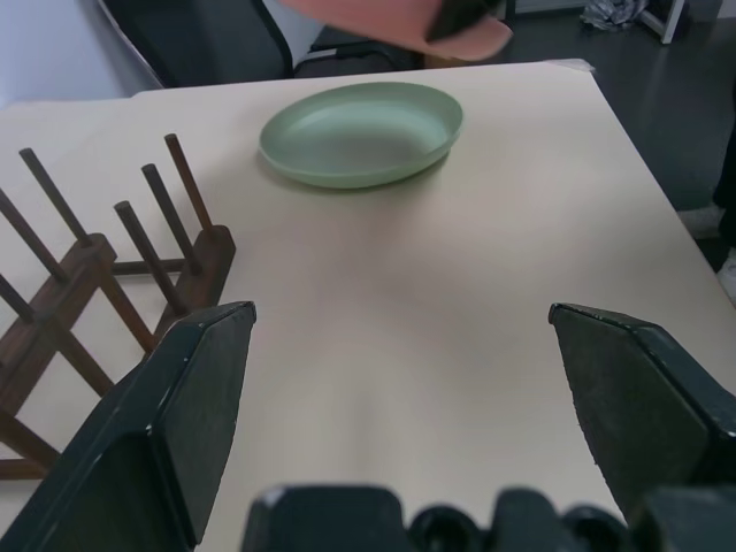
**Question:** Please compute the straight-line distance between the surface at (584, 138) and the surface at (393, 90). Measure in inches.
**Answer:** 7.9 inches

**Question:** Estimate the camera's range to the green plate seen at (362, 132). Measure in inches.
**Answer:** 17.5 inches

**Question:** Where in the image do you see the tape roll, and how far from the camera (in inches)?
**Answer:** Tape roll not visible

